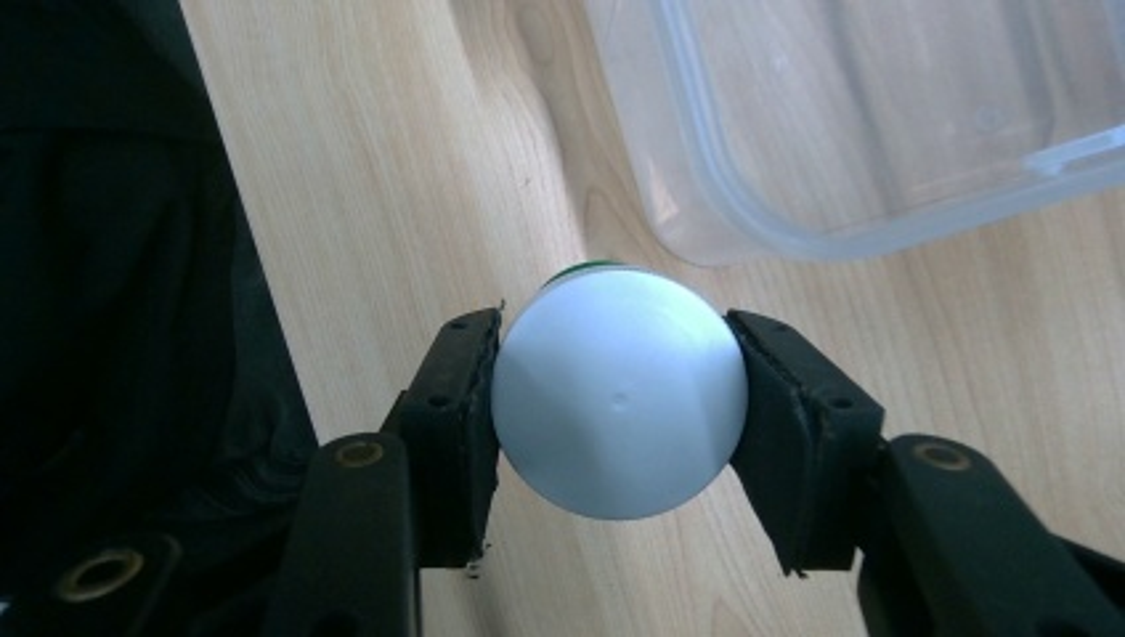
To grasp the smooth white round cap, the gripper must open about 39 mm.
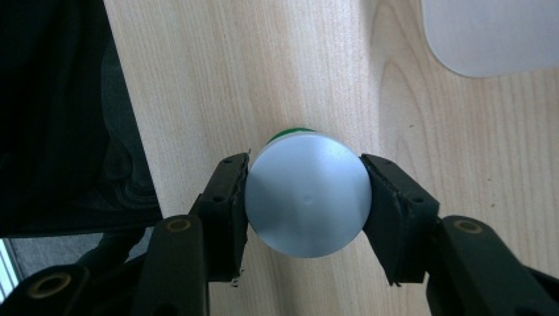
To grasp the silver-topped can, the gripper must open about 38 mm.
